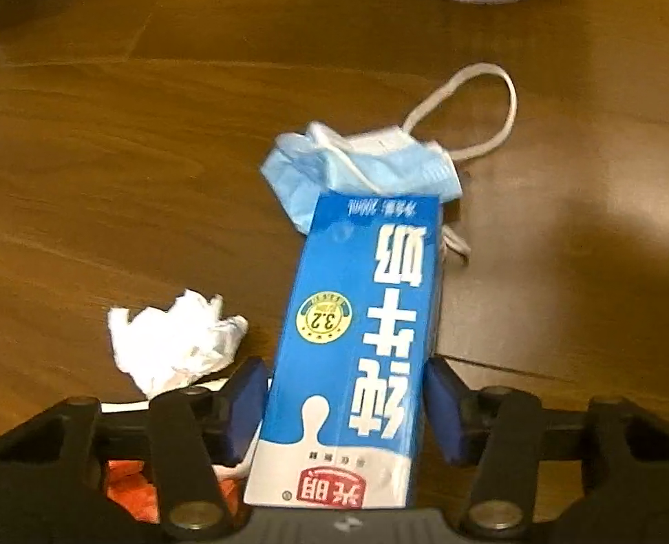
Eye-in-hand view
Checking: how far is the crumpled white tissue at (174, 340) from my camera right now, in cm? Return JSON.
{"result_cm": 22.3}

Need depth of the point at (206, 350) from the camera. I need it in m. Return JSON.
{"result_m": 0.221}

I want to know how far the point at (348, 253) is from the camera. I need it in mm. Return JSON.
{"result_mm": 191}

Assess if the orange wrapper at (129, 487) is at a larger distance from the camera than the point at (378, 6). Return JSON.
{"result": false}

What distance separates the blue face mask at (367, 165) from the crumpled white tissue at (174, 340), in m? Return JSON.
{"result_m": 0.115}

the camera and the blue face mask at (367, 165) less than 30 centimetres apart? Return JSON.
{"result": true}

